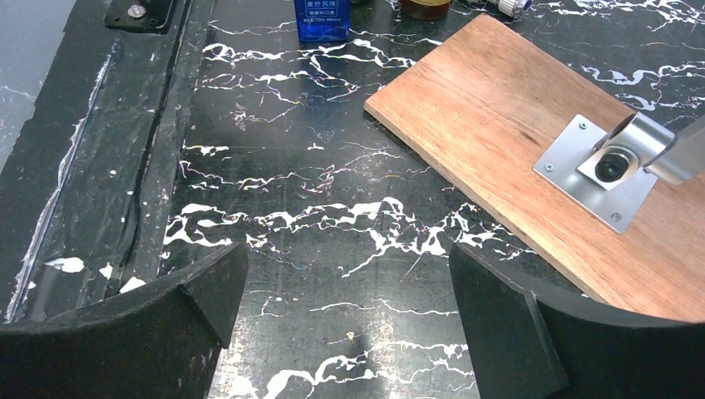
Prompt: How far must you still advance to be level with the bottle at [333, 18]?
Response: 33.8 centimeters.

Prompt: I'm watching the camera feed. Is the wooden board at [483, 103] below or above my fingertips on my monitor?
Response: The wooden board at [483, 103] appears above the fingertips in the image.

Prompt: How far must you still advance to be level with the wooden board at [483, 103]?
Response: 25.0 centimeters.

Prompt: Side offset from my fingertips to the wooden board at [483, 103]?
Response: Maybe 14.6 centimeters to the right.

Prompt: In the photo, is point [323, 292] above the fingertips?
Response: No.

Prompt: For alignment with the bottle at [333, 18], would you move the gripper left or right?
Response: My answer: left.

